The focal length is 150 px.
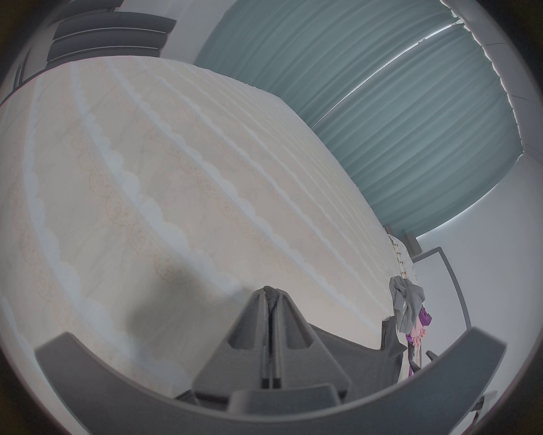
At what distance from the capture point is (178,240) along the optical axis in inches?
3.96

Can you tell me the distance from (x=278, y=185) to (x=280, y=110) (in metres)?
0.625

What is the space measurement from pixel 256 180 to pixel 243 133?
0.115 metres

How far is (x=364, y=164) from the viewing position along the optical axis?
120.1cm

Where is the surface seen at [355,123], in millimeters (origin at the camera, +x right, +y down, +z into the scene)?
(738, -828, 1043)

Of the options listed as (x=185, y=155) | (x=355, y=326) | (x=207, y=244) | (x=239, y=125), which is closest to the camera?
(x=207, y=244)

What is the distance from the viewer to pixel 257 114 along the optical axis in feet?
1.160

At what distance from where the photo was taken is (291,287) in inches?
5.95

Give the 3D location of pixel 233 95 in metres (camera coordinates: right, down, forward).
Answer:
(-0.104, -0.335, 0.326)

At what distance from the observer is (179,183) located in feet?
0.400

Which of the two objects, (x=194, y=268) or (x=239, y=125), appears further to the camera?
(x=239, y=125)

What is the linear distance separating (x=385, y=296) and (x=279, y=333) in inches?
20.67

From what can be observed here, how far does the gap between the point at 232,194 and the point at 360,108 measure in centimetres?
145.3

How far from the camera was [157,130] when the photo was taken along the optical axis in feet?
0.413

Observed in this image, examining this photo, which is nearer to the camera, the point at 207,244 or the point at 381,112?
the point at 207,244

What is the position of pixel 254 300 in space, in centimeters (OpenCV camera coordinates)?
(-1.0, 4.9, 8.0)

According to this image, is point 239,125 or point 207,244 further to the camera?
point 239,125

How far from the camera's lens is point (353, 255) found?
0.308 m

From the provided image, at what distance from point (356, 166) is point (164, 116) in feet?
4.902

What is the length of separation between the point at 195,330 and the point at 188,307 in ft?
0.054

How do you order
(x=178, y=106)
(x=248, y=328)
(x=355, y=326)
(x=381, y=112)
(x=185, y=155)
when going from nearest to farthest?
1. (x=248, y=328)
2. (x=185, y=155)
3. (x=178, y=106)
4. (x=355, y=326)
5. (x=381, y=112)

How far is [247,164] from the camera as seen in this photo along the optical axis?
20.5 cm

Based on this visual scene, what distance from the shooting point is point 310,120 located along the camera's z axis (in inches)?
46.15
